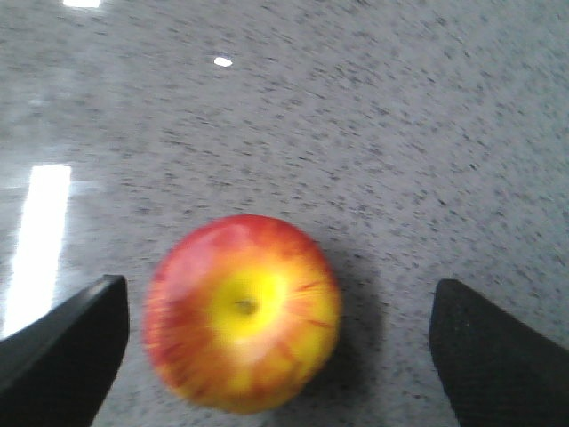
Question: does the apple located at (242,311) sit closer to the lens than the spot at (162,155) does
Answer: yes

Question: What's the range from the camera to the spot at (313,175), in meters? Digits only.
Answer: 0.229

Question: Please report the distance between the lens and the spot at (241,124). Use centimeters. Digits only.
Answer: 23.4

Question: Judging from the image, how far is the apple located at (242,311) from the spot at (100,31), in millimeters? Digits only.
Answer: 184

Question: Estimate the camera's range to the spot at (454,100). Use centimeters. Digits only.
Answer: 24.5

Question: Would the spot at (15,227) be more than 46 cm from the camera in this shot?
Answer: no

